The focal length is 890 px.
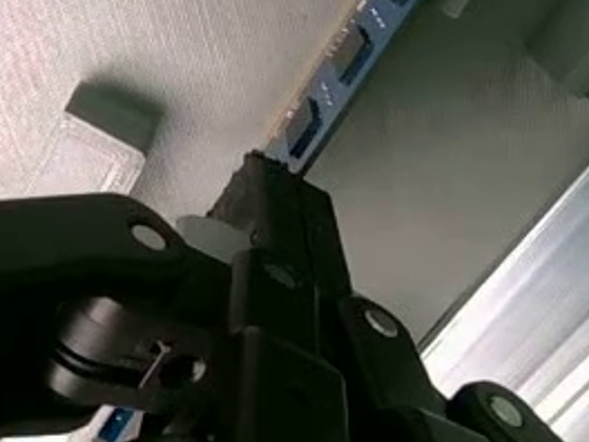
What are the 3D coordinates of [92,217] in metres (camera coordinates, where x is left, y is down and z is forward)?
(0.026, 0.000, 0.113)

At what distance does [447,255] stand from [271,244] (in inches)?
2.65

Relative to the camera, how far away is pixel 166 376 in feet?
0.38

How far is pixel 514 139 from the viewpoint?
6.99 inches

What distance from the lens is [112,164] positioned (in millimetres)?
162

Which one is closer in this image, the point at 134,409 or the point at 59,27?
the point at 134,409

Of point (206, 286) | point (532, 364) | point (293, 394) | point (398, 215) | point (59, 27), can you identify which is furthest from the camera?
point (532, 364)

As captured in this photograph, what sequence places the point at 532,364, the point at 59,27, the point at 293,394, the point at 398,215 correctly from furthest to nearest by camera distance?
the point at 532,364 > the point at 398,215 > the point at 59,27 > the point at 293,394

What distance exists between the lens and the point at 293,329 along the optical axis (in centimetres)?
11.2

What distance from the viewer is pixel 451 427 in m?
0.11

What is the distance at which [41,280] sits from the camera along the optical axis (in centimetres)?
9.7

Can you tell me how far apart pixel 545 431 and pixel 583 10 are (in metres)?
0.07

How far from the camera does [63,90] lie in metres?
0.17

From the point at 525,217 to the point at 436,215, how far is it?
1.9 centimetres

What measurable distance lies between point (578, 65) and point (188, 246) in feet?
0.23

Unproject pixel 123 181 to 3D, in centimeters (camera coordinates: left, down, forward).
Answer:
(3.2, -0.7, 16.3)

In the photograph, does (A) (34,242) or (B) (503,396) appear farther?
(B) (503,396)

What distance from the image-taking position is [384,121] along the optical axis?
0.17 m

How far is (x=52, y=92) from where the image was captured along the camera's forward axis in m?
0.17

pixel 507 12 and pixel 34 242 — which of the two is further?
pixel 507 12

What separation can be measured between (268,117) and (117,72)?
30 mm

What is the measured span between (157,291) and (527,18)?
0.09 m

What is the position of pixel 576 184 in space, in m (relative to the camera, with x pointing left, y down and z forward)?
(-0.058, -0.007, 0.188)
